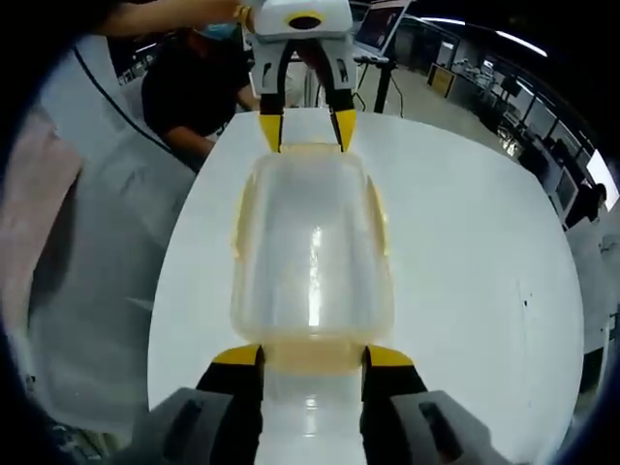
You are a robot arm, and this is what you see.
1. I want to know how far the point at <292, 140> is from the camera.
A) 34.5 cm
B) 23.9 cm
A
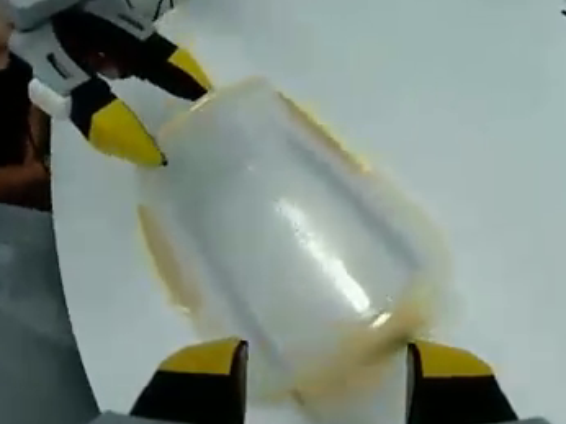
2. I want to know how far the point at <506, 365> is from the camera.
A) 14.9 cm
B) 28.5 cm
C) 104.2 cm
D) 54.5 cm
A
